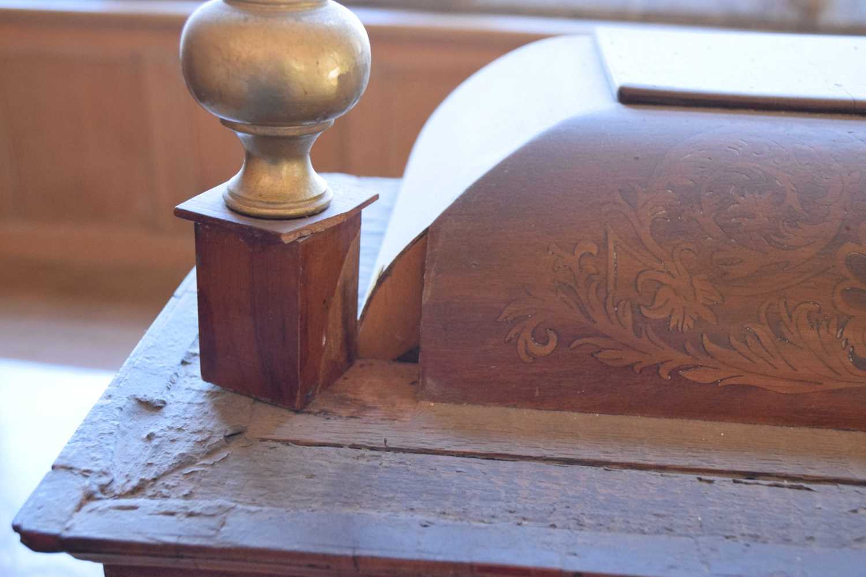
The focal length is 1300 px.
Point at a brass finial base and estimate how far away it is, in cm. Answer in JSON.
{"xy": [277, 172], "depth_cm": 39.0}
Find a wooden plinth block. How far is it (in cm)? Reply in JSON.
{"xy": [277, 296], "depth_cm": 38.9}
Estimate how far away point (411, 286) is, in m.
0.409
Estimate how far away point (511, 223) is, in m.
0.390
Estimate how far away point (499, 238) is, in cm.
39.0
